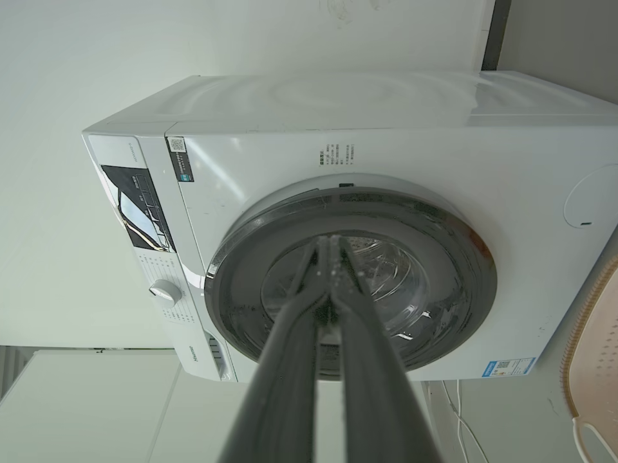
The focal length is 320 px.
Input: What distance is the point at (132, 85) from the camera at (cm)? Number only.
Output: 96.7
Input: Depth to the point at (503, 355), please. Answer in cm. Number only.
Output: 66.5
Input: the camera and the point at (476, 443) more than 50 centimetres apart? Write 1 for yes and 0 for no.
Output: 1
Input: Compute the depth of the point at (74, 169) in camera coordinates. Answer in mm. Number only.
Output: 1110
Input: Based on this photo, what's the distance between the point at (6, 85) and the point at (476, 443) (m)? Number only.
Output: 1.886
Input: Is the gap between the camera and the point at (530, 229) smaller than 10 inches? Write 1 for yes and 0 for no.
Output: 0
